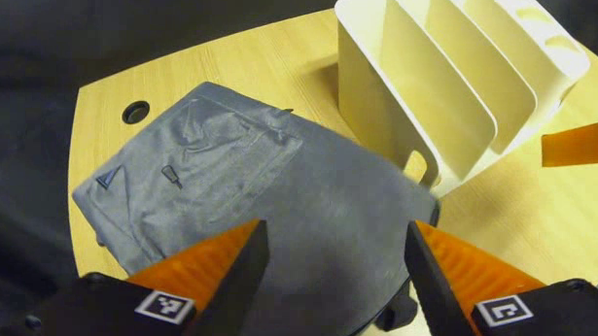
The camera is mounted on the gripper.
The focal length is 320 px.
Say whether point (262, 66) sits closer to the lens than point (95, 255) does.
No.
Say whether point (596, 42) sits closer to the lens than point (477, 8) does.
No.
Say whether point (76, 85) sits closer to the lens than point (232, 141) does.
No.
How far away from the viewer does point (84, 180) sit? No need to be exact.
17 in.
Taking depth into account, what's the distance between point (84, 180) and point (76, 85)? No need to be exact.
11 in.
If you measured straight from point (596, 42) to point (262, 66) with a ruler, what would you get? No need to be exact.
54 in.
